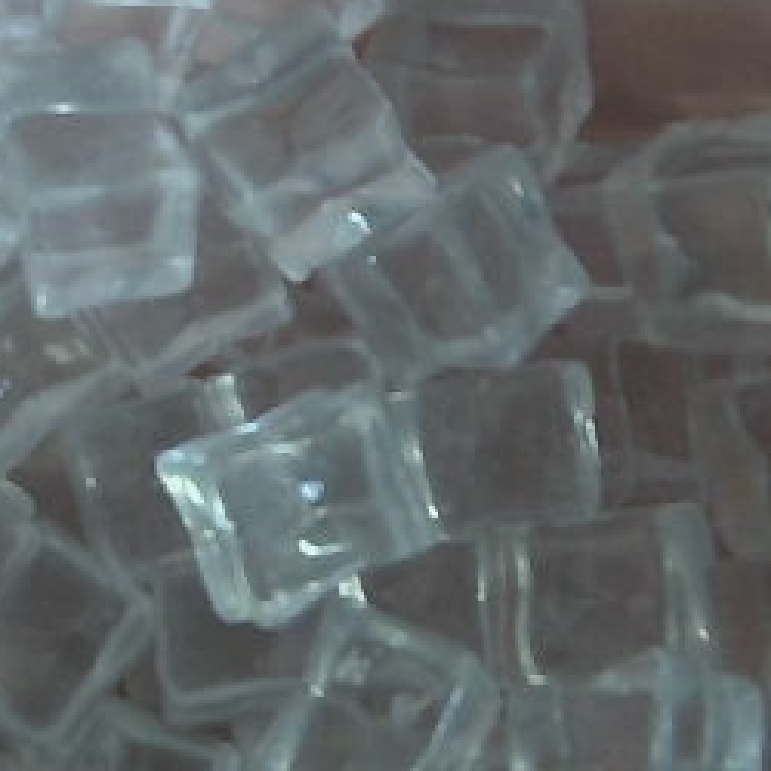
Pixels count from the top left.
[request] Determine whether the ice near (279, 504) is narrower than 1 centimetre. Write 1 for yes and 0 for no. Don't guess: give "N/A" if it isn't shown.
[reply] 0
